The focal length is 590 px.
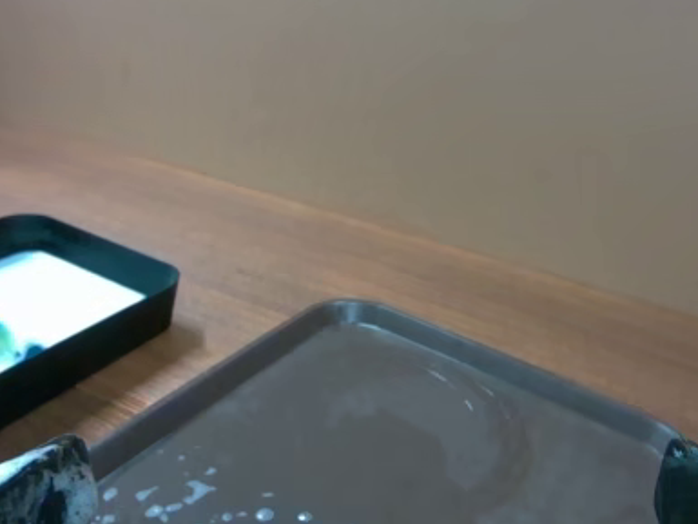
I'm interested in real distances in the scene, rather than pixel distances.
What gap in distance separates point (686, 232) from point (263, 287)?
0.396 meters

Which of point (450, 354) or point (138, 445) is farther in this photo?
point (450, 354)

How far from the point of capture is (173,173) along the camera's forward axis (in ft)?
2.508

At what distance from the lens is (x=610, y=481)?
0.351 meters

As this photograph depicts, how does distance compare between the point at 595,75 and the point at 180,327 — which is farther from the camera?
the point at 595,75

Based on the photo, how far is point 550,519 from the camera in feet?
1.054

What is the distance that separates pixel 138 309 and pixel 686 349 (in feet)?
1.478

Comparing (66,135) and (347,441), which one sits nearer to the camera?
(347,441)

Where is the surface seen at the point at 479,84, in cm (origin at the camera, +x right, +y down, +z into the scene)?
(13.0, -17.6, 57.5)

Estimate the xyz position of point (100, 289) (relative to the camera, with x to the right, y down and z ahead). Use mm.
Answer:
(-197, 21, 477)

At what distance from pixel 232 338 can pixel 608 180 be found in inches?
14.86

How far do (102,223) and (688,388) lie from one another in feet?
1.828

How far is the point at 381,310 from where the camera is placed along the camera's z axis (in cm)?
48.1

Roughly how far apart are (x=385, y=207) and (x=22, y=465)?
60.7cm

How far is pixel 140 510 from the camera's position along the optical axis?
0.998 ft

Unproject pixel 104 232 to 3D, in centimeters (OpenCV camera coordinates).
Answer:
(-24.2, -2.9, 59.1)

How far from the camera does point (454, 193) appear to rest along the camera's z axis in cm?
63.1

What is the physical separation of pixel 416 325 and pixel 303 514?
0.193 metres

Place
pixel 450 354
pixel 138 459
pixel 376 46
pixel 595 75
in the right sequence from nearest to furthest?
pixel 138 459 < pixel 450 354 < pixel 595 75 < pixel 376 46

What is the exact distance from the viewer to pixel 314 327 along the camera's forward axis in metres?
0.466

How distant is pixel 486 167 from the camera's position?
60.4 centimetres

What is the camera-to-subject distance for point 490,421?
0.389 m

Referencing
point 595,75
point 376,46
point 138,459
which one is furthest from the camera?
point 376,46
